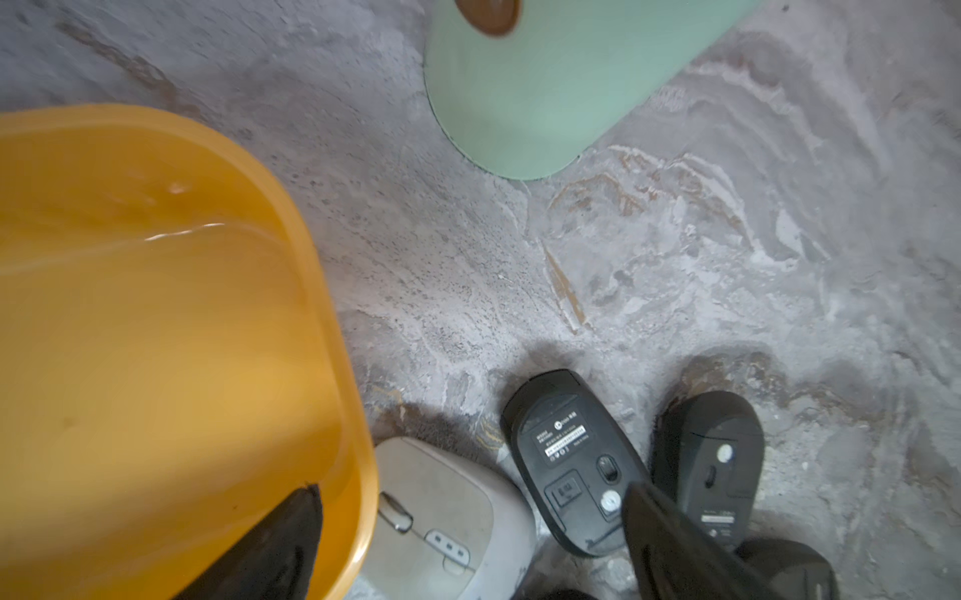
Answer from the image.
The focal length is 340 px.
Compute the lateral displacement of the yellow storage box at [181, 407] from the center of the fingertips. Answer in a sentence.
The left-right offset of the yellow storage box at [181, 407] with respect to the end effector is 5.1 inches left.
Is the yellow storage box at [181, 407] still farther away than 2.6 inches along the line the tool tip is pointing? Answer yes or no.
No.
